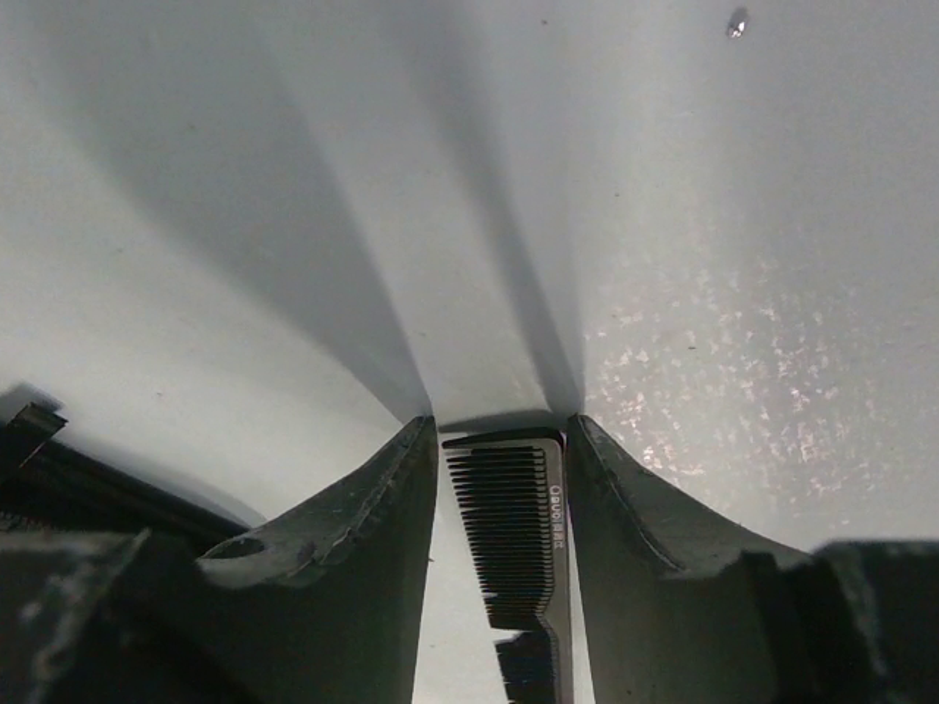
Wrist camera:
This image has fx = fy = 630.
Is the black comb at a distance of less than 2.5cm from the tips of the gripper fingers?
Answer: yes
